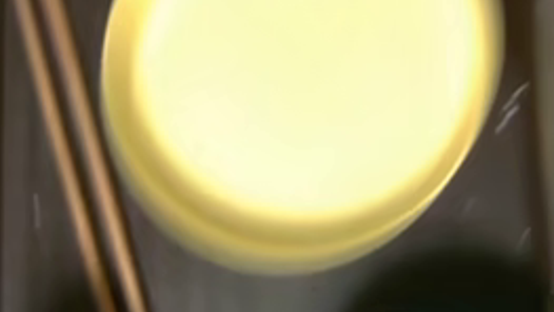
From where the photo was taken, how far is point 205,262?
0.34 meters

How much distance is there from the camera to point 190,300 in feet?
1.12

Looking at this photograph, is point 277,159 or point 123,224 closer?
point 277,159

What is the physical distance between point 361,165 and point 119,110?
4.85 inches

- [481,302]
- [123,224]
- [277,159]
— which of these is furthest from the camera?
[123,224]

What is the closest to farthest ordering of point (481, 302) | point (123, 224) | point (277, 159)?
point (481, 302) < point (277, 159) < point (123, 224)

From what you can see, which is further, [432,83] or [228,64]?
[228,64]

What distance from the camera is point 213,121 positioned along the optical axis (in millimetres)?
337

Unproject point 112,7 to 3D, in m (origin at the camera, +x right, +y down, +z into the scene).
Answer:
(-0.089, -0.080, 0.359)

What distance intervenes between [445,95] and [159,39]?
146mm

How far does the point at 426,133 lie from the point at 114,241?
0.17 meters

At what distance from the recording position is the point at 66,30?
368mm

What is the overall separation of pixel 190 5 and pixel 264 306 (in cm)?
15.3

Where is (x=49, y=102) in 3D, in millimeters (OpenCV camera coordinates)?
(-126, -30, 369)

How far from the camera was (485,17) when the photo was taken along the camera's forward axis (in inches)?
11.62

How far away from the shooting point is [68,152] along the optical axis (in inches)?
14.31

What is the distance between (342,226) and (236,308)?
0.219 feet

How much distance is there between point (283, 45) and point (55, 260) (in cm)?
16.8

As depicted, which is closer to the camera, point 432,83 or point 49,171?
point 432,83

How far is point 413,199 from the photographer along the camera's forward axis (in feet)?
0.98

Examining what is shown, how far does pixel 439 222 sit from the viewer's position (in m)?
0.30

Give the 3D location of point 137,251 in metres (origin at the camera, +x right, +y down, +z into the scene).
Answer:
(-0.071, 0.048, 0.350)

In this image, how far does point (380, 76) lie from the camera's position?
311 mm
